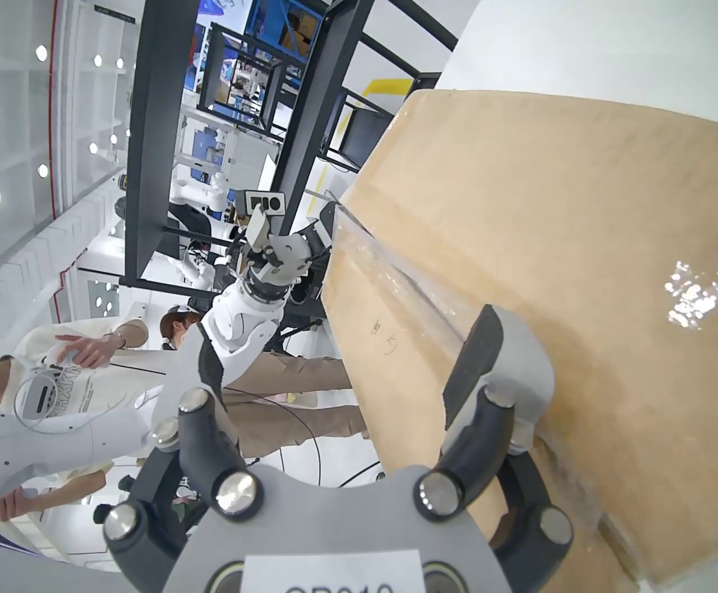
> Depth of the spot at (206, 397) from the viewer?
0.075 metres.
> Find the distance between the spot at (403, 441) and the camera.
0.183 metres.
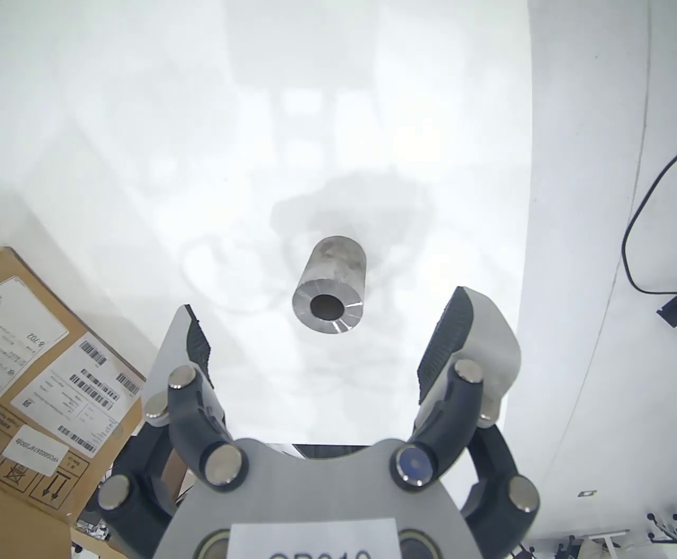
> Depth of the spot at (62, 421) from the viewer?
0.225 metres.
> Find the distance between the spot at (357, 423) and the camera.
0.293 metres.
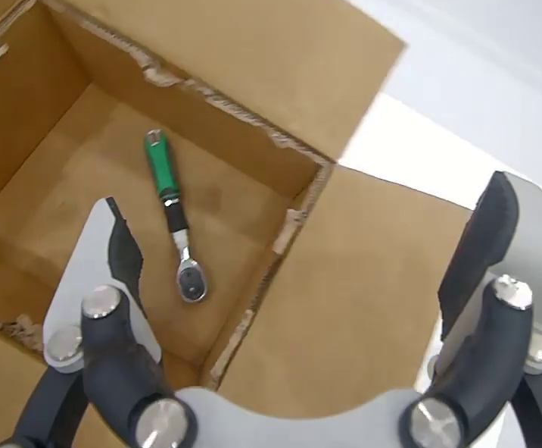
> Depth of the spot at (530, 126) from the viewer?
1.247 metres.
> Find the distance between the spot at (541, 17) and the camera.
1.346 metres.
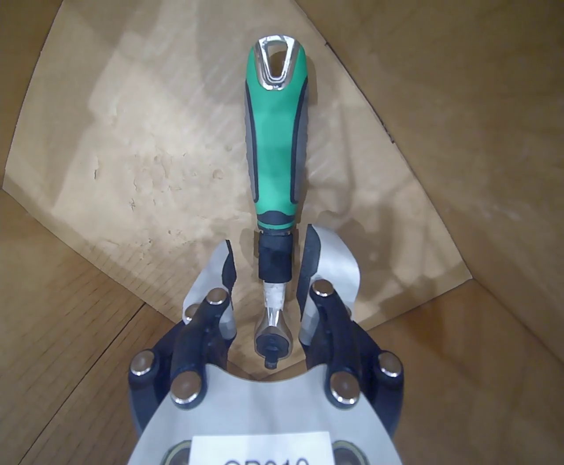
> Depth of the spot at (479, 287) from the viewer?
0.135 metres.
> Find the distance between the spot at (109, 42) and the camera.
0.101 metres.
